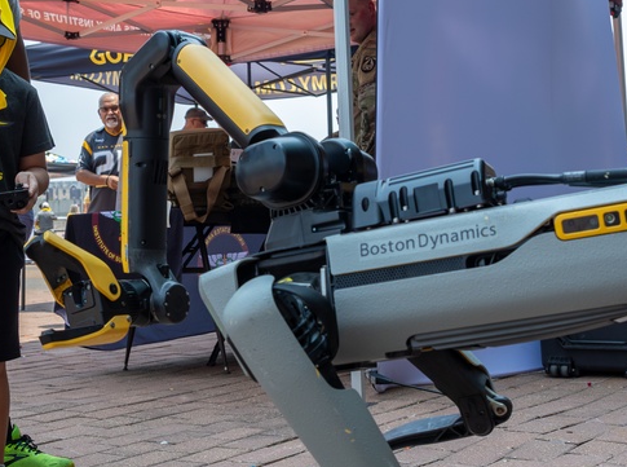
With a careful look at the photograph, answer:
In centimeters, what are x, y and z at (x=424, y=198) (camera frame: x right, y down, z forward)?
(18, -6, 168)

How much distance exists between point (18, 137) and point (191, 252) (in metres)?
2.96

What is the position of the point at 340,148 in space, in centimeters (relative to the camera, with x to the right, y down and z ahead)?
(5, -15, 182)

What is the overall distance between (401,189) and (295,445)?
2.64 meters

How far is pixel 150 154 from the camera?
2078 mm

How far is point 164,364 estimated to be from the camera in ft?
22.7

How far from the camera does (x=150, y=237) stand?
2.10m

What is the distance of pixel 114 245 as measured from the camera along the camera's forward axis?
6.05 metres

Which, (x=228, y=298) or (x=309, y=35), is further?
(x=309, y=35)

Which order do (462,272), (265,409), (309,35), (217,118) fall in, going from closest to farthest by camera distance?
1. (462,272)
2. (217,118)
3. (265,409)
4. (309,35)

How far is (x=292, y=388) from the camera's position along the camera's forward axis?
5.58 ft

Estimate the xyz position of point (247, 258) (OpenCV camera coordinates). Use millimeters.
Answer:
(-116, 45, 1852)

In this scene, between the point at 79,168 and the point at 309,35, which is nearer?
the point at 79,168

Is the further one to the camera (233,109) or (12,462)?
(12,462)

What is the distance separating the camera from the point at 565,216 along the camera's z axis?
1.53m

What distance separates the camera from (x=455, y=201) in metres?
1.65

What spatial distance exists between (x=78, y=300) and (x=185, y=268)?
427 centimetres

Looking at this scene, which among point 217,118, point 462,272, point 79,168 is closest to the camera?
point 462,272

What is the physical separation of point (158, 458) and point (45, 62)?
706 centimetres

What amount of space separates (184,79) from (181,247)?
4660mm

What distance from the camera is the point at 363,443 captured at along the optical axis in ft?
5.70

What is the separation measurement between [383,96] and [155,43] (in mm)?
3154

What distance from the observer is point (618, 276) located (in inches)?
59.3
